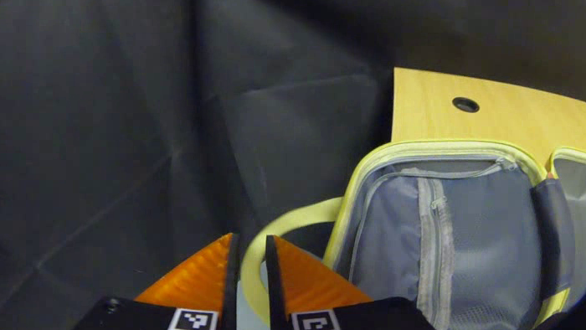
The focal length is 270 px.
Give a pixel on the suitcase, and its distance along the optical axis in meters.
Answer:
[455,236], 0.215 meters

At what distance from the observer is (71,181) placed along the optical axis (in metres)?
0.307

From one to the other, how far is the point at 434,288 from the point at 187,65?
540mm

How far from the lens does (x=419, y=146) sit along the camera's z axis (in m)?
0.246

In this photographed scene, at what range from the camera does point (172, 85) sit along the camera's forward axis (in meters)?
0.436

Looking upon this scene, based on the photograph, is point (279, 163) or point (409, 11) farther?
point (279, 163)

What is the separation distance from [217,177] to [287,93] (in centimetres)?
28.5

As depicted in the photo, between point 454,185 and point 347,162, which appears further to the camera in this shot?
point 347,162

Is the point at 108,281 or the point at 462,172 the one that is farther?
the point at 108,281

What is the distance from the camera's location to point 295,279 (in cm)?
10.1

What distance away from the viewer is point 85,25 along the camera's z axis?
245mm

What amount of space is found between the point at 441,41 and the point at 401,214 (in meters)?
0.431

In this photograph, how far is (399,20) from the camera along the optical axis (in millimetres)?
422

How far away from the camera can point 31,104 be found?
0.702 ft

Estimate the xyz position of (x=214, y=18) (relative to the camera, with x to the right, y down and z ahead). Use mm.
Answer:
(-147, -324, 433)

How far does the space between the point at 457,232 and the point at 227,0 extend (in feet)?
1.815

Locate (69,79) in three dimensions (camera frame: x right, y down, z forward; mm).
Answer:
(-309, -123, 259)

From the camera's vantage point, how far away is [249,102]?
1.865ft
